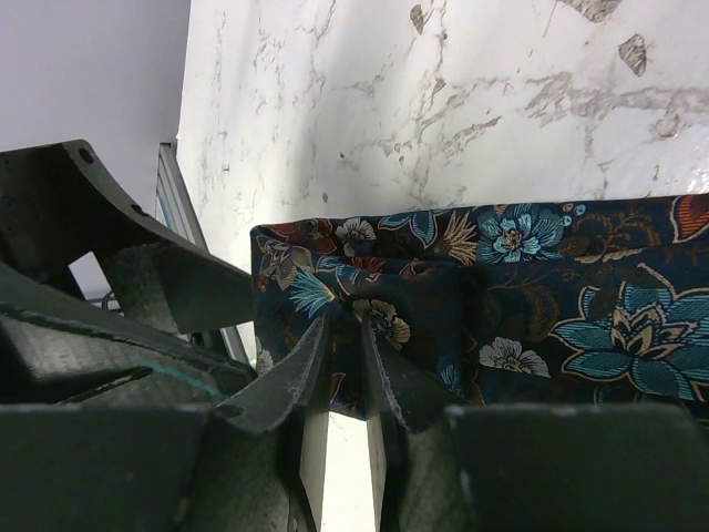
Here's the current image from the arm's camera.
- pixel (394, 181) depth beyond pixel (464, 108): 3.3 centimeters
- depth reading for pixel (110, 50): 43.5 centimeters
- depth reading for pixel (675, 71): 9.3 centimeters
- pixel (345, 512) / pixel (675, 71) distance: 24.6 centimeters
- pixel (394, 181) to pixel (464, 108) straight line: 4.2 centimeters
- depth reading for pixel (345, 512): 24.3 centimeters
- straight-line distance pixel (454, 183) to pixel (110, 50): 44.5 centimeters
- farthest of pixel (454, 183) and pixel (506, 382): pixel (454, 183)
